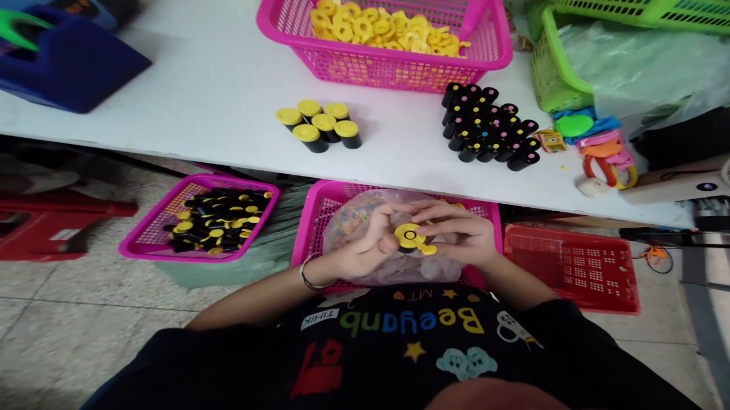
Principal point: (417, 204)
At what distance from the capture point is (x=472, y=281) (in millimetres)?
346

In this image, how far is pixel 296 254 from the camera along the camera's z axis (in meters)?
0.291

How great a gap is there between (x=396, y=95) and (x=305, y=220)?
0.334m

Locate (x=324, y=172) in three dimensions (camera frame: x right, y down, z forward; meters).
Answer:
(-0.143, -0.066, 0.278)

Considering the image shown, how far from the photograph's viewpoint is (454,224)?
185 millimetres

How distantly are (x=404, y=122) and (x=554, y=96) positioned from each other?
0.924ft

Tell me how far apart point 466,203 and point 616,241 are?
1022 mm

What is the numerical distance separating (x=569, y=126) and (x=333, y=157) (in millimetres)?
433

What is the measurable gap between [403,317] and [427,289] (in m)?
0.056

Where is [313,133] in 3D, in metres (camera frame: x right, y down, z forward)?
(-0.142, -0.129, 0.245)

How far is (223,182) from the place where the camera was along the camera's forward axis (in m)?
0.667

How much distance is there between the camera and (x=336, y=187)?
13.36 inches

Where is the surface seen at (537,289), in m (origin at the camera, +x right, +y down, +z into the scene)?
(0.175, 0.161, 0.265)

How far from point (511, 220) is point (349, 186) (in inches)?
35.04

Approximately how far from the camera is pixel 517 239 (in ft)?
3.499

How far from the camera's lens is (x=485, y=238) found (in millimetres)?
203

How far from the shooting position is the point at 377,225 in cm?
18.9

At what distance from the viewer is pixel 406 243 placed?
17.4 cm
